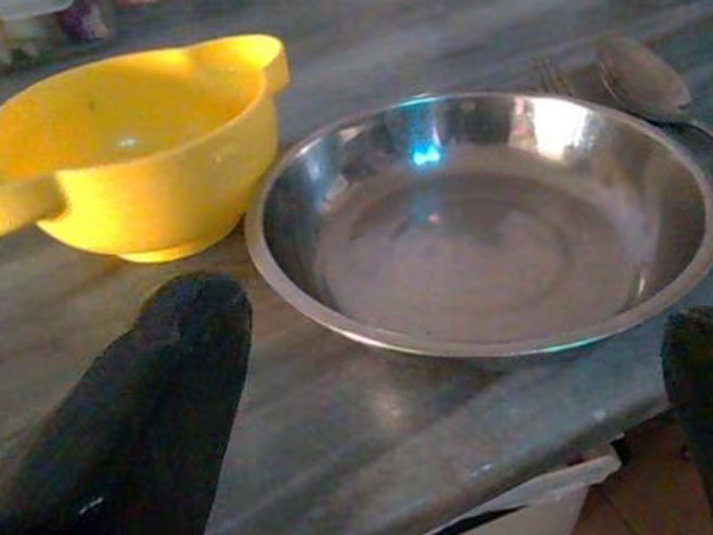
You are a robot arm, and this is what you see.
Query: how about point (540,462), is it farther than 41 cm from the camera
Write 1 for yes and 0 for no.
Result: 0
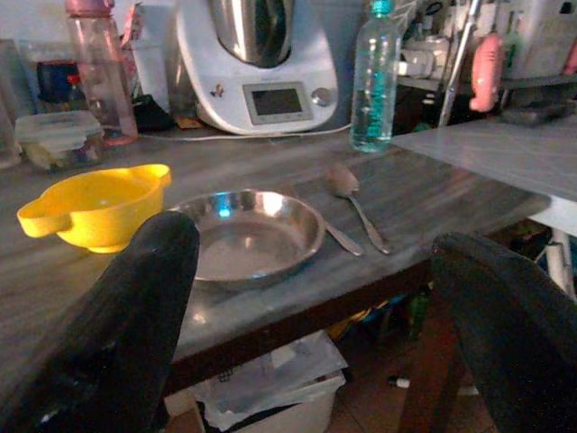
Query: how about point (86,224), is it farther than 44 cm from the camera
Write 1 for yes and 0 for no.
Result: 0
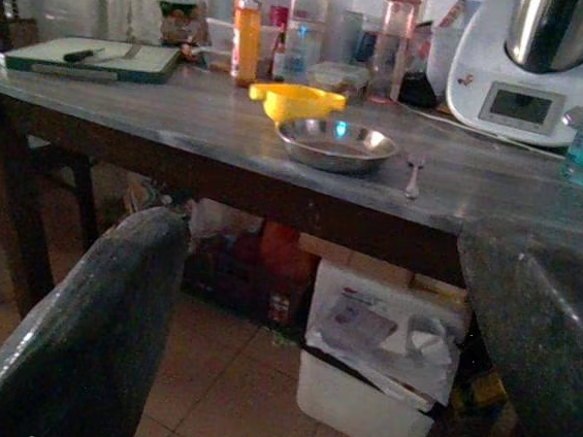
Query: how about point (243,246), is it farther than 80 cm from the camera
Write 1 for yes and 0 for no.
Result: 1
